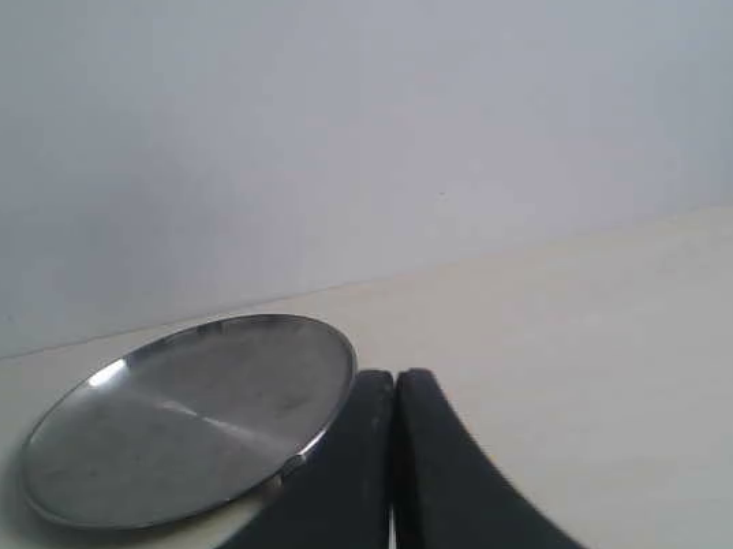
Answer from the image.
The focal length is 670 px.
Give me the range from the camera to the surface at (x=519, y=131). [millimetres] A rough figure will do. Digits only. 652
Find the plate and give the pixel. (x=163, y=436)
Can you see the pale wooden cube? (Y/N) N
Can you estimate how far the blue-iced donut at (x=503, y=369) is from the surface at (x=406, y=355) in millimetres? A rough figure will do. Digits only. no blue-iced donut in this image
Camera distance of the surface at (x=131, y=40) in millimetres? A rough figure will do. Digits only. 592
